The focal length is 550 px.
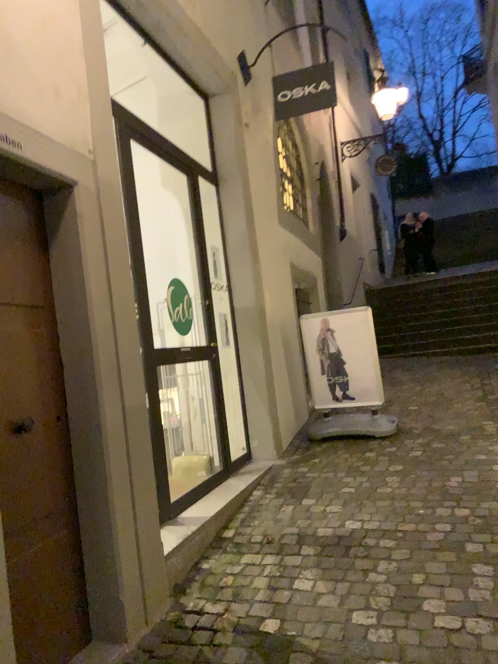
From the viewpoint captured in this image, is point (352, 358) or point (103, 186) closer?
point (103, 186)

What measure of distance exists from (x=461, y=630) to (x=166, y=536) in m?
1.43

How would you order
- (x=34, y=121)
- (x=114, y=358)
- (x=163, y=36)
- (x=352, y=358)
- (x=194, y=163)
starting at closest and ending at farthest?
1. (x=34, y=121)
2. (x=114, y=358)
3. (x=163, y=36)
4. (x=194, y=163)
5. (x=352, y=358)

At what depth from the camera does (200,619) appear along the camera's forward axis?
2371 millimetres

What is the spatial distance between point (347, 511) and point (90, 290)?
1996 millimetres

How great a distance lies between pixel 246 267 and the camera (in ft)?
15.6

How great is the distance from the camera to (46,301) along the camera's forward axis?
2.32m

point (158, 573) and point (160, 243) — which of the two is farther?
point (160, 243)

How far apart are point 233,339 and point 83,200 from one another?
232cm

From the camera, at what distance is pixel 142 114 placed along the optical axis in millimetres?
3896

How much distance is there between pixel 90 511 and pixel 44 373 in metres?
0.61

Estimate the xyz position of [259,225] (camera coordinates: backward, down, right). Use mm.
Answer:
(-4984, -897, 105)

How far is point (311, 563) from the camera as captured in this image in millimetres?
2713

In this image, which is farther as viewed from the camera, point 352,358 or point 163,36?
point 352,358

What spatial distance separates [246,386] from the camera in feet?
14.9

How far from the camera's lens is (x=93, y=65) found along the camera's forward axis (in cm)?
261

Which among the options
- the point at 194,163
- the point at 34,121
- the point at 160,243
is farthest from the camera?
the point at 160,243

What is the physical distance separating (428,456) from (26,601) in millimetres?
2982

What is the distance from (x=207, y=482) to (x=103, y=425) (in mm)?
1824

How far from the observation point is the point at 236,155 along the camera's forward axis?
4777 millimetres

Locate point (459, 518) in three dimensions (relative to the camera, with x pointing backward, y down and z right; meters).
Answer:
(-2.99, 1.05, 1.15)

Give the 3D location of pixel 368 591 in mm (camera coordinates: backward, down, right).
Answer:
(-2414, 1169, 528)

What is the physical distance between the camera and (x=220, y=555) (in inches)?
115
